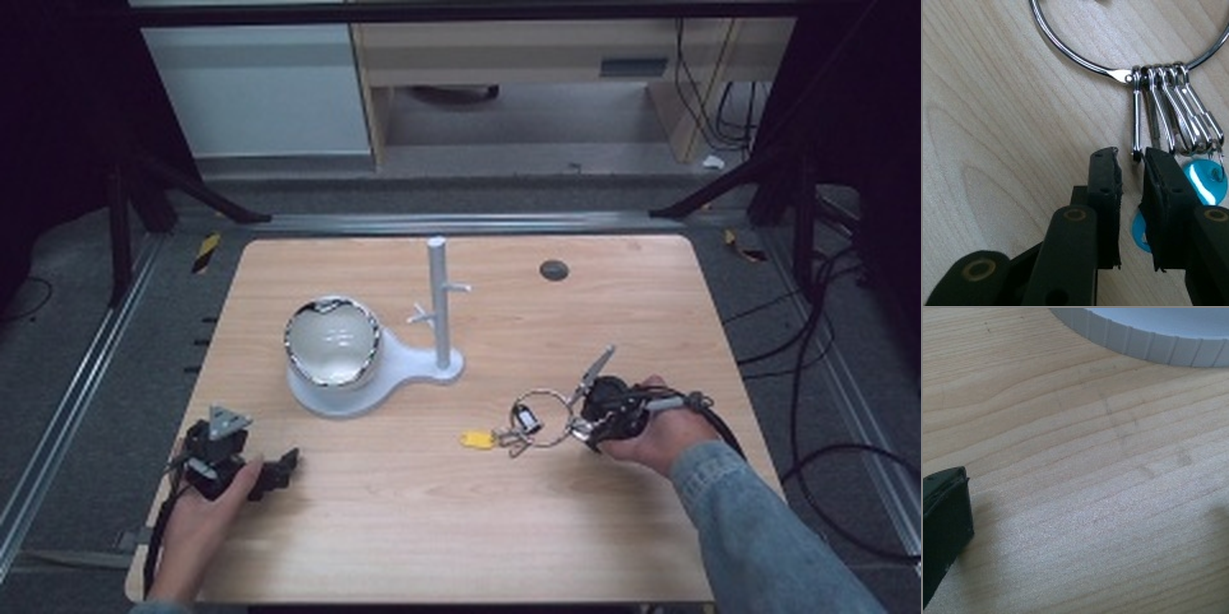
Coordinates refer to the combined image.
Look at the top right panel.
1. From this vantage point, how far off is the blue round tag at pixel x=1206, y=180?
approx. 10.9 centimeters
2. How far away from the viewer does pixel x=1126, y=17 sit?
approx. 11.2 centimeters
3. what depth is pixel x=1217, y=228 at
approx. 6.1 centimeters
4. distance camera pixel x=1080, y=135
approx. 11.6 centimeters
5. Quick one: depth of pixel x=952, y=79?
approx. 11.8 centimeters
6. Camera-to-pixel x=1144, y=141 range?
approx. 11.4 centimeters
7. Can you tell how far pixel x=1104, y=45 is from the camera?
approx. 11.3 centimeters
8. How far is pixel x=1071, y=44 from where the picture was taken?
approx. 11.4 centimeters
